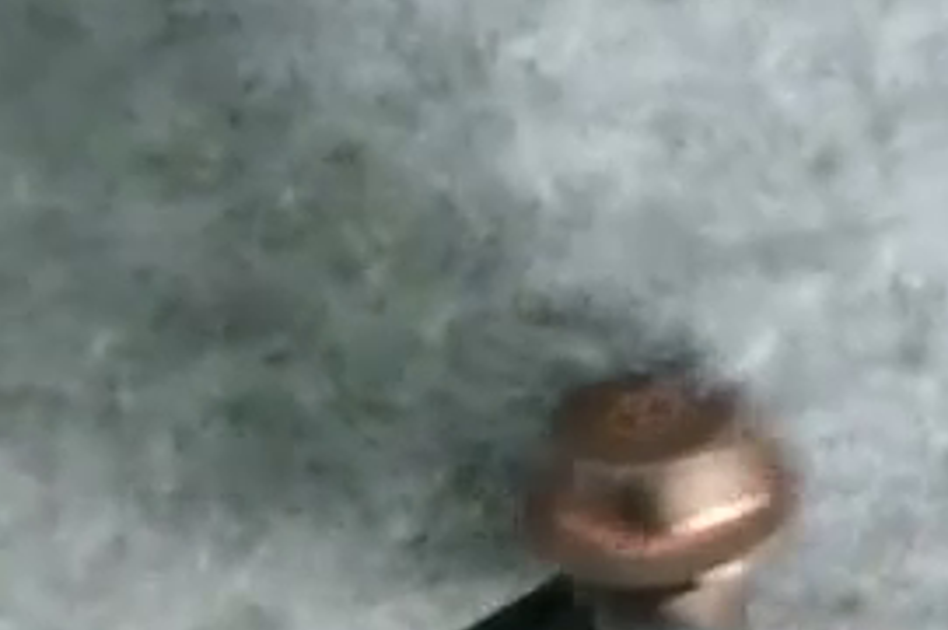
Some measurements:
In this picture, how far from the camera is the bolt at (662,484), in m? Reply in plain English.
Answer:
From the lens, the bolt at (662,484) is about 0.109 m away.
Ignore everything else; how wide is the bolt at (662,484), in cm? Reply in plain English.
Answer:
To fit around the bolt at (662,484), the fingers should spread 1.9 cm.
